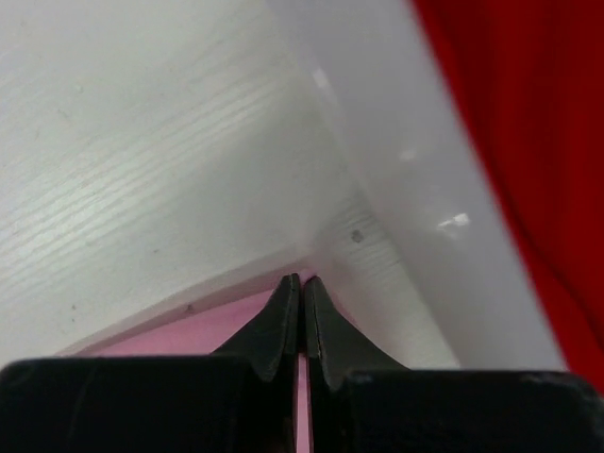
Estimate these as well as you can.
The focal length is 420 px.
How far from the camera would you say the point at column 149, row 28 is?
Approx. 141 millimeters.
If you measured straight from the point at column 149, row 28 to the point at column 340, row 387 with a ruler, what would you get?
Approx. 142 millimeters.
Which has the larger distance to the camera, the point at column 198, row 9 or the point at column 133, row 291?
The point at column 133, row 291.
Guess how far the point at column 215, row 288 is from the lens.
Approx. 172 millimeters.
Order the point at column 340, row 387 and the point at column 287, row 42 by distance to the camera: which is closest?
The point at column 340, row 387.
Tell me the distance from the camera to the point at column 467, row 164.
Approx. 158 millimeters.
